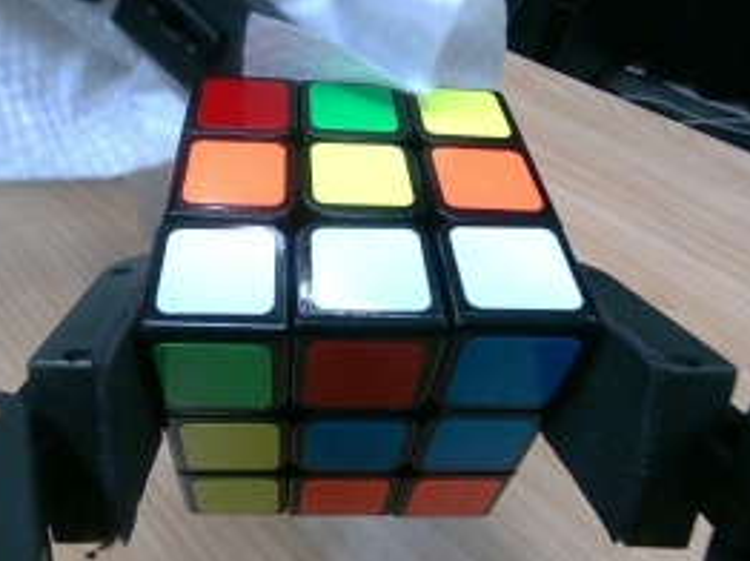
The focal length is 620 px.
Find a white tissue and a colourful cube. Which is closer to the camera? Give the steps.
White tissue: at (61, 107), depth ≈ 12.6 cm
Colourful cube: at (373, 322), depth ≈ 7.4 cm
Compare the depths: 7.4 < 12.6
Answer: colourful cube
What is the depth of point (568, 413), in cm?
8.5
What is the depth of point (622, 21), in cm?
173.8
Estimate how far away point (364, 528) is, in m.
0.186
